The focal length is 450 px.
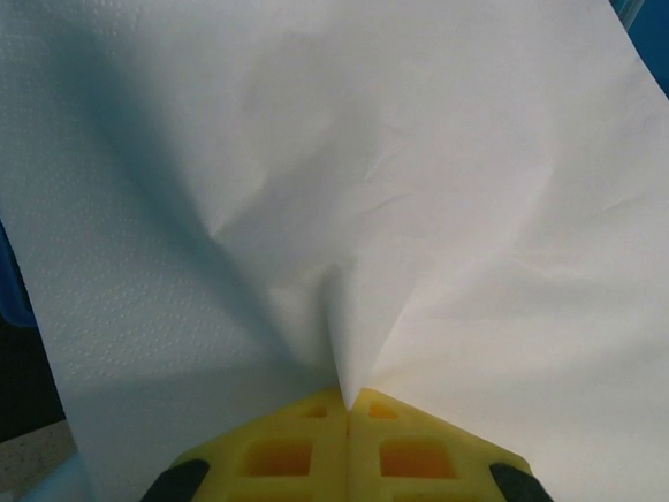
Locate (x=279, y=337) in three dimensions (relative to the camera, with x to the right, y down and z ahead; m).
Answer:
(-0.012, 0.019, 0.097)

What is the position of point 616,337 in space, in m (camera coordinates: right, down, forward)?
(0.074, 0.023, 0.115)

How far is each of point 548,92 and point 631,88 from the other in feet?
0.082

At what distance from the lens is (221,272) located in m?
0.099

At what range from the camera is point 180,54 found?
0.325 feet

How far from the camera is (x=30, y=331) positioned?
0.397 metres

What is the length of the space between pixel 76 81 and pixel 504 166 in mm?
106

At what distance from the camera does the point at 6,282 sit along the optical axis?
352mm

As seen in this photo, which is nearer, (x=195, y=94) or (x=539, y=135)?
(x=195, y=94)

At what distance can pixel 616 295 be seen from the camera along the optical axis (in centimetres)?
11.7

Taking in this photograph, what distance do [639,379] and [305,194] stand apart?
99 mm

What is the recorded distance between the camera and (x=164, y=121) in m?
0.099

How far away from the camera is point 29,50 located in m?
0.101

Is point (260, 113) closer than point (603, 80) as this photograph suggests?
Yes

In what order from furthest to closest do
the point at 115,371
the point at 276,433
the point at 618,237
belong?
the point at 618,237 > the point at 115,371 > the point at 276,433

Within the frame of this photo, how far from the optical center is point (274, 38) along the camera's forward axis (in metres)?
0.105

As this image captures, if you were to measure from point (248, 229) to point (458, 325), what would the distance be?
5.3cm
